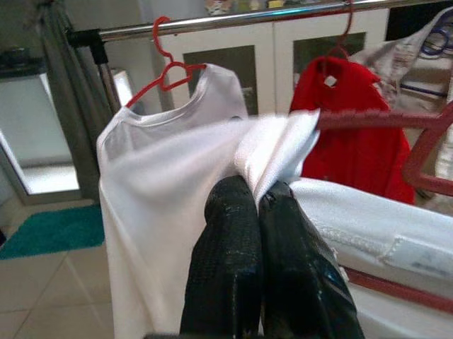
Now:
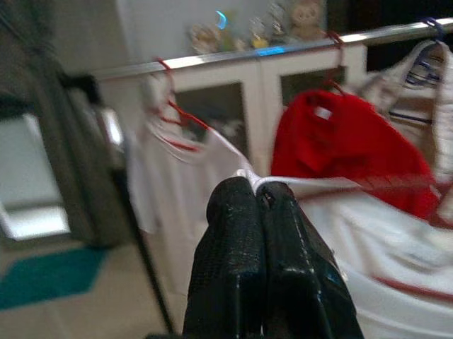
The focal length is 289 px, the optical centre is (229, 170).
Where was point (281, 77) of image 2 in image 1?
[294, 42]
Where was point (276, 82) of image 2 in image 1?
[289, 47]
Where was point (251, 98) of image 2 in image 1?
[262, 64]
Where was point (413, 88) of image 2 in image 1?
[427, 58]
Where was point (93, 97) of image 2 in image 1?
[99, 56]
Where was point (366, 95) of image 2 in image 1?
[376, 65]
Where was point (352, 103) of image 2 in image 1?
[361, 72]
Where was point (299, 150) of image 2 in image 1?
hidden
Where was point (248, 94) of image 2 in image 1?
[259, 59]
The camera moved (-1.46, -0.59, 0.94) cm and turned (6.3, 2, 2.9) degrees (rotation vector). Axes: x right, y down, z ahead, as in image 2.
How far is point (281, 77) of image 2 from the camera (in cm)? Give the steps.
In image 1: (294, 42)
Lens distortion: small
With the camera's turn undone = (294, 42) rotated by (-6.3, -2, -2.9) degrees = (276, 76)
Disparity in x = 276 - 281 = -5 px, too small to triangulate
Depth ≈ 97.6 cm
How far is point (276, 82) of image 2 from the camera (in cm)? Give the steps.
In image 1: (289, 47)
Lens distortion: small
With the camera's turn undone = (289, 47) rotated by (-6.3, -2, -2.9) degrees = (271, 81)
Disparity in x = 271 - 276 = -5 px, too small to triangulate
Depth ≈ 97.4 cm
